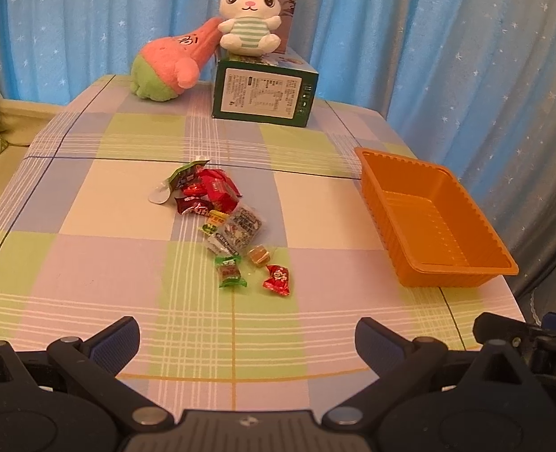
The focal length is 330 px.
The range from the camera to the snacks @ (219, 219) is 17 inches.
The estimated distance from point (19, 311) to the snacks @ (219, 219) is 11 inches.
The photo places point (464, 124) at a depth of 37 inches.
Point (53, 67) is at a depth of 39 inches.
